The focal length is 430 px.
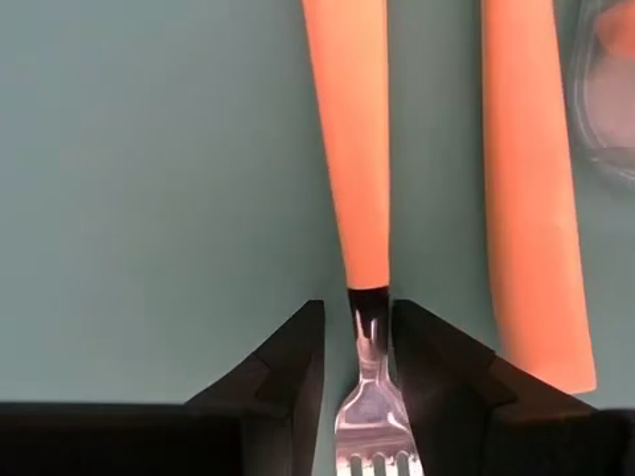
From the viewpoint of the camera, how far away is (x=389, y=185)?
3.92 inches

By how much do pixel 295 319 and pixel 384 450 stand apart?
50 millimetres

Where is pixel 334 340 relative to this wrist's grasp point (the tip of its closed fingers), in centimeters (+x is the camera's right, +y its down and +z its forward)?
(-0.6, 0.7, 0.3)

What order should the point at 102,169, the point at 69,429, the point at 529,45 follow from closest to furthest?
the point at 69,429 < the point at 529,45 < the point at 102,169

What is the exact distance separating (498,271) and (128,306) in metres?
0.096

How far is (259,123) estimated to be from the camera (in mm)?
105

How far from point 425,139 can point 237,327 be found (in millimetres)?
68

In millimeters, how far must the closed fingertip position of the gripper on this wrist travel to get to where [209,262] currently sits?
41

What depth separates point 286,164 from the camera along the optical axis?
0.106 meters

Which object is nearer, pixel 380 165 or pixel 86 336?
pixel 380 165

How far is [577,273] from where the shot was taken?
9.5cm

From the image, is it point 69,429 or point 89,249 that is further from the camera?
point 89,249

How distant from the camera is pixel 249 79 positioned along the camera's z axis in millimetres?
104

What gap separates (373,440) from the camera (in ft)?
0.371

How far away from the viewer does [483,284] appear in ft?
0.353

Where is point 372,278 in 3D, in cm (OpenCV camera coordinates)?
(1.3, 1.0, 10.1)

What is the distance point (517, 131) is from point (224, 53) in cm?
7.0

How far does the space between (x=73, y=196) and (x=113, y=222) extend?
12 millimetres

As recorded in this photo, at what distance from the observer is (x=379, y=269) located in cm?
10.1

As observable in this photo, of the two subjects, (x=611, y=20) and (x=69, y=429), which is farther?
(x=611, y=20)

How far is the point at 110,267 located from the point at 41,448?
0.279 ft

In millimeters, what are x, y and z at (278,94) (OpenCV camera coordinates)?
(-9, -35, 104)

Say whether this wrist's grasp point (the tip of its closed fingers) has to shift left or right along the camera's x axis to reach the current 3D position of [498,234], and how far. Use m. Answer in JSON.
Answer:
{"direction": "right", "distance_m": 0.032}

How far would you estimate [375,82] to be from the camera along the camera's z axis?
0.094m

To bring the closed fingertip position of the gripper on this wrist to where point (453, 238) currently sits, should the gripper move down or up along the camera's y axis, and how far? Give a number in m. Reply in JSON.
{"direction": "up", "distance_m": 0.020}

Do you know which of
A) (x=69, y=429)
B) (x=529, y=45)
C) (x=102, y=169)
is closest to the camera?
(x=69, y=429)

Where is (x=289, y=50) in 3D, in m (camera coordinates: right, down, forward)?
(-0.007, -0.044, 0.102)
